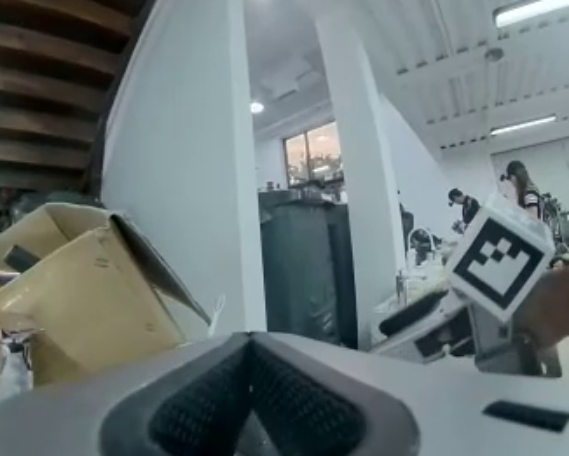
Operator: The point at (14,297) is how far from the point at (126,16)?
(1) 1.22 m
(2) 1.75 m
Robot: 2
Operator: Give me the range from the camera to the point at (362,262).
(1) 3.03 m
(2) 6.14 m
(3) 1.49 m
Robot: 3
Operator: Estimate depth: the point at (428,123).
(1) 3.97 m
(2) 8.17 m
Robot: 1
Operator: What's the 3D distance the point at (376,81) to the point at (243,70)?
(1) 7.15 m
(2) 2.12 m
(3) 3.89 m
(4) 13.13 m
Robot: 2
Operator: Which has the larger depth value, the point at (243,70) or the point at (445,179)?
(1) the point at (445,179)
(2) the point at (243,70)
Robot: 1
